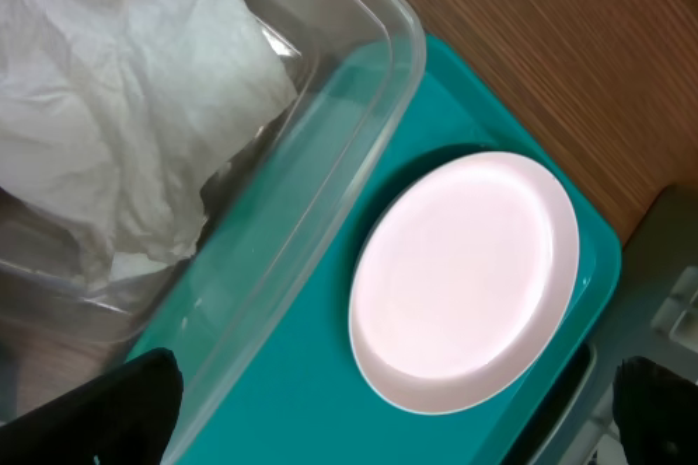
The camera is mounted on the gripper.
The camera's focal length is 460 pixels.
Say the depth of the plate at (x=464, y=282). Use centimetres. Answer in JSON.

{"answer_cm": 32.2}

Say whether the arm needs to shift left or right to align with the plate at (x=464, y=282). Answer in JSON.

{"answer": "right"}

